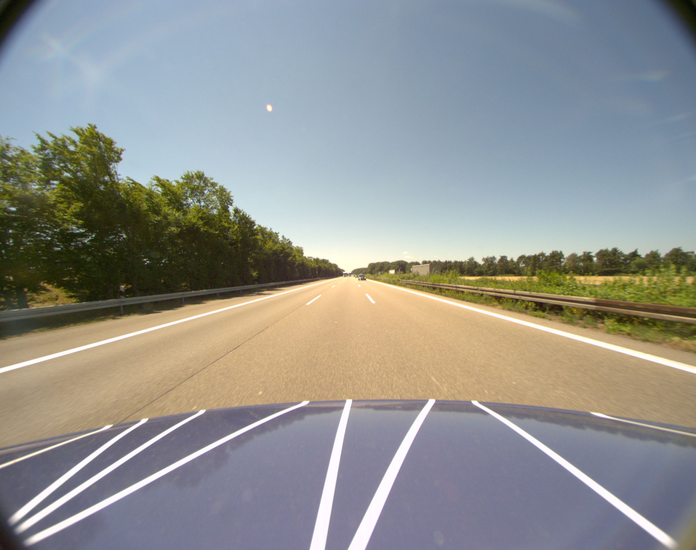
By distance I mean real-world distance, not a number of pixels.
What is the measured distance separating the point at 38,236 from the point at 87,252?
1.73m

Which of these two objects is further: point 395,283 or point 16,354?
point 395,283

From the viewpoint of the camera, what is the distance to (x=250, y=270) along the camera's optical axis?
29799mm

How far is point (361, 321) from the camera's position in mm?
8484

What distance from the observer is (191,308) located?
13423 mm

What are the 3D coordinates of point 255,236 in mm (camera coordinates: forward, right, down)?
(30350, -11616, -5040)

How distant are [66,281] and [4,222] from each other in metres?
2.99

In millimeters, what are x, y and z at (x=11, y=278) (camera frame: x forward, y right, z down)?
(9093, -12566, 21)

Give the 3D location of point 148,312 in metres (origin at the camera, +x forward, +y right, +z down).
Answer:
(12.71, -10.44, 1.79)

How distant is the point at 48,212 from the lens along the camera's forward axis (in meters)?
9.94

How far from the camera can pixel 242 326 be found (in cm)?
824

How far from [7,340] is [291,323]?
8.17 meters

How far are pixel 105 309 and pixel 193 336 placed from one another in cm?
634

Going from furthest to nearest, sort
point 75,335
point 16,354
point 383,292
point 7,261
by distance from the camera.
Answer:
point 383,292
point 7,261
point 75,335
point 16,354

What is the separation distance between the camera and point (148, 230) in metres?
15.4

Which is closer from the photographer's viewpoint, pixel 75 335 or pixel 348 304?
pixel 75 335

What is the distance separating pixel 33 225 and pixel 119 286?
4.16 meters

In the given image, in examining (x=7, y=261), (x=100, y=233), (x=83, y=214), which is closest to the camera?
(x=7, y=261)

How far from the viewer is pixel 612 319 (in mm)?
6320

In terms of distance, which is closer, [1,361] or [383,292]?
[1,361]

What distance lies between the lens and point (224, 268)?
24.4m

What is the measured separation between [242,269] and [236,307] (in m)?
15.8

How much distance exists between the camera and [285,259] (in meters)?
44.3
